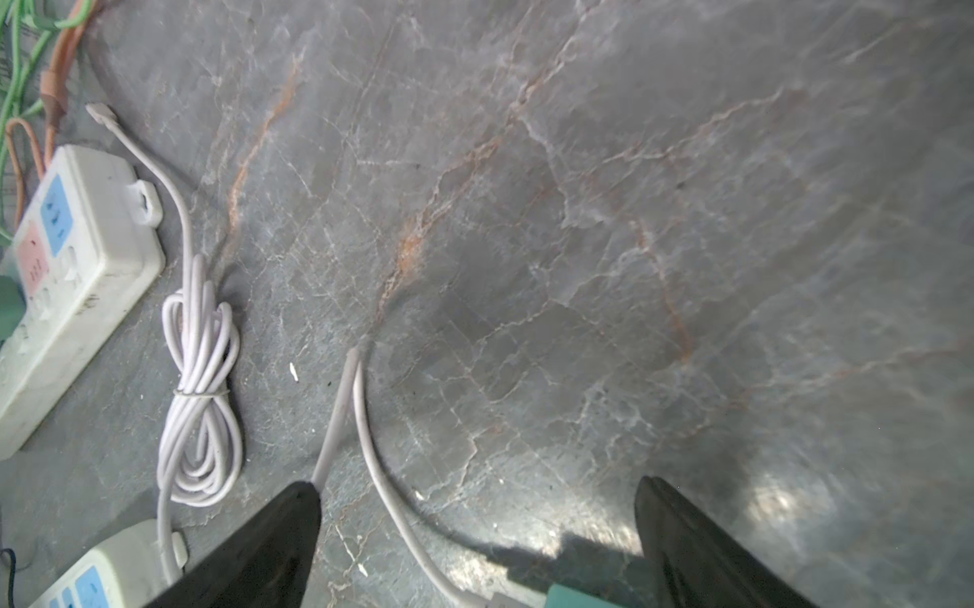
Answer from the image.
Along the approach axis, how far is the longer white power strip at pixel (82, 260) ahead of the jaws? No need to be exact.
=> 11 centimeters
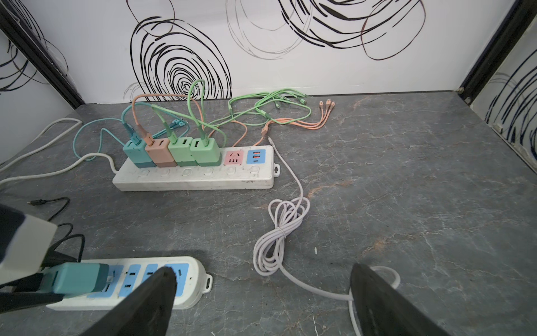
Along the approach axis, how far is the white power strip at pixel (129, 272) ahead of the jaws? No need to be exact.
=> 10 centimeters
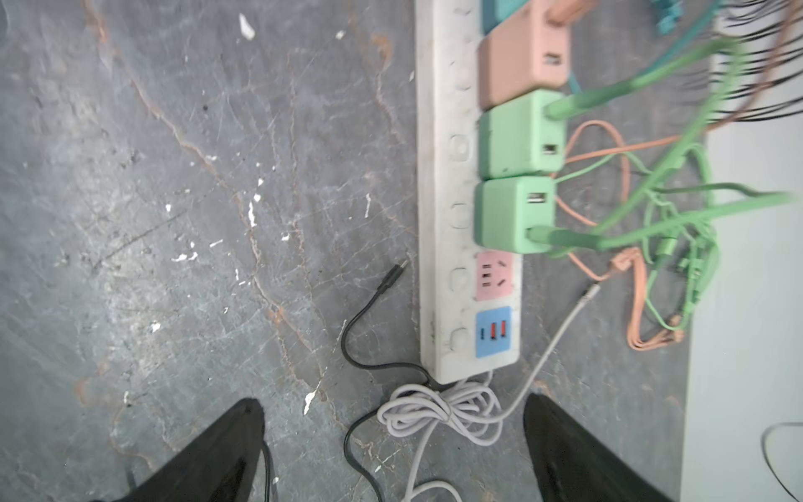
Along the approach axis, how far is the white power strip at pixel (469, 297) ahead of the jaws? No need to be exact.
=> 11 centimeters
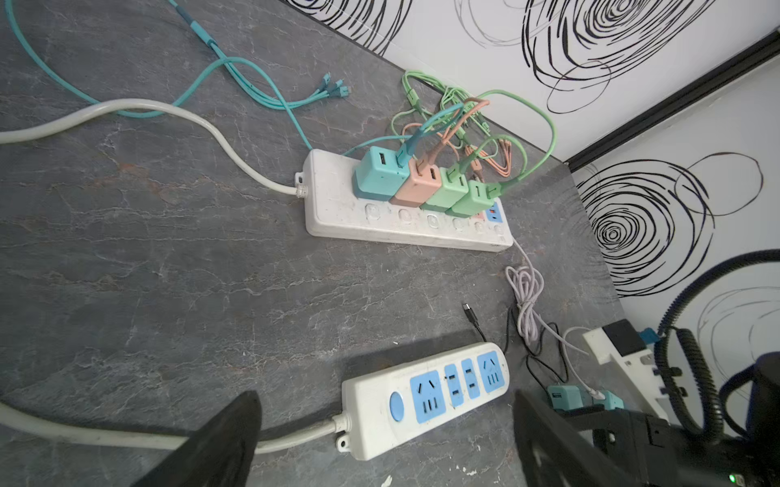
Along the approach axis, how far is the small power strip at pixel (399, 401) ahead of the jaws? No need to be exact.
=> 8 centimeters
